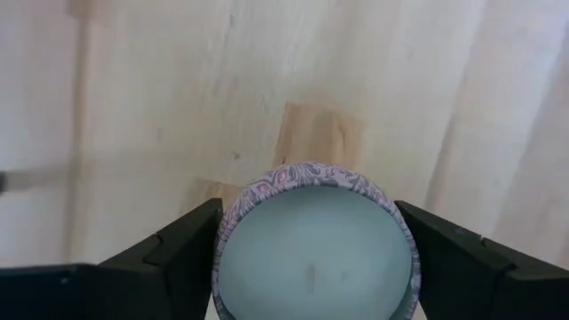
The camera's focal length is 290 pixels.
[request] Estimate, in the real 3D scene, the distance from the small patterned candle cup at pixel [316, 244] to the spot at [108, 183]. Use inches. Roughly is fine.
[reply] 5 in
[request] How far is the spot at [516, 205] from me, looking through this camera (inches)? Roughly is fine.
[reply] 6 in
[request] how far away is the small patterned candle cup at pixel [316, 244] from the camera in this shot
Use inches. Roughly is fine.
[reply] 3 in
